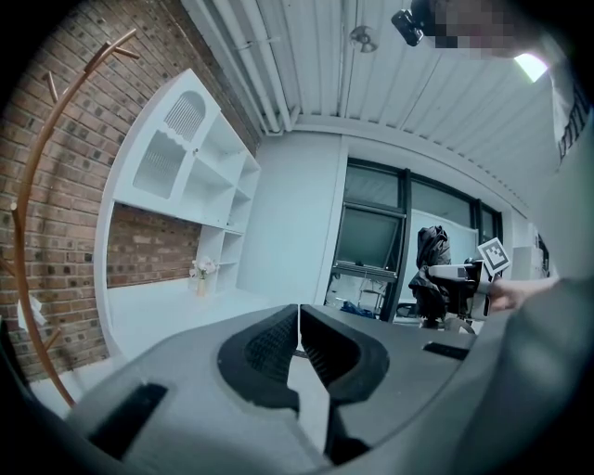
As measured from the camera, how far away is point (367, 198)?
1.811 m

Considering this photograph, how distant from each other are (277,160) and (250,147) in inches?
13.74

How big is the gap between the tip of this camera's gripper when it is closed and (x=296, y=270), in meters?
1.294

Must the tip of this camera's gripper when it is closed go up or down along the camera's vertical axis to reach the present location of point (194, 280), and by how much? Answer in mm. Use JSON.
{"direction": "down", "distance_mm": 244}

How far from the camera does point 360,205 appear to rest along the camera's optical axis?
1.608 meters

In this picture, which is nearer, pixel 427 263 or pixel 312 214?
pixel 427 263

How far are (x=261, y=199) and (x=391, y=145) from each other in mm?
1754

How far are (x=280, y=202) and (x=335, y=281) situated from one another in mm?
1536

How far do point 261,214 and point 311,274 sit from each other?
0.818m

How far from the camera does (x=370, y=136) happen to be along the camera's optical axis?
1347mm

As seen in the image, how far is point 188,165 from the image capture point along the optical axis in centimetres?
50.2

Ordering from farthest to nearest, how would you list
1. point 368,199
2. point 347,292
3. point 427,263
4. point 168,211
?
point 347,292
point 368,199
point 168,211
point 427,263

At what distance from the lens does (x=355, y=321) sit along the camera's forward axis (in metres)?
0.078

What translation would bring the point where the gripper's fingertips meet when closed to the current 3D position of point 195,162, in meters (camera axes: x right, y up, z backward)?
(-0.557, 0.462, -0.487)

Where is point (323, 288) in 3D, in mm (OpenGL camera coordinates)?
(254, -490, -1329)

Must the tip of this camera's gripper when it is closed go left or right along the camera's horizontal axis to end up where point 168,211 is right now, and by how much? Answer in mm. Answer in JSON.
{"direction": "left", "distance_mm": 551}

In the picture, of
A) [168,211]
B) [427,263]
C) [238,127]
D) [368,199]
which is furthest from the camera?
[368,199]

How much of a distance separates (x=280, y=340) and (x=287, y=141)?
6.426 feet

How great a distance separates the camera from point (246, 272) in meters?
1.432

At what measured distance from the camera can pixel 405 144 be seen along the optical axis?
1.296m

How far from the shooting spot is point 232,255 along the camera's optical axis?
1.150 metres

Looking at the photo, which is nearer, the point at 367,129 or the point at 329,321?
the point at 329,321

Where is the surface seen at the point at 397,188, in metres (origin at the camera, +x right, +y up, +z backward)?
(1.488, 0.747, -1.760)

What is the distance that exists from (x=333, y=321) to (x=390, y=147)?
2076 mm

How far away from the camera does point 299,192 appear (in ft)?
4.751

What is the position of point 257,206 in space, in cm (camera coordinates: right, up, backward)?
(-44.4, 35.7, -148.6)
